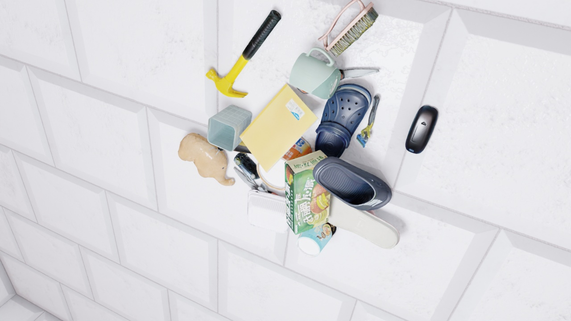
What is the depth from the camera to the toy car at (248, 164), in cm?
130.0
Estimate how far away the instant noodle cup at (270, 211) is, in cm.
133.2
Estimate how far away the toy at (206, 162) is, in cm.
134.7
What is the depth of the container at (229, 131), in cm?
120.2
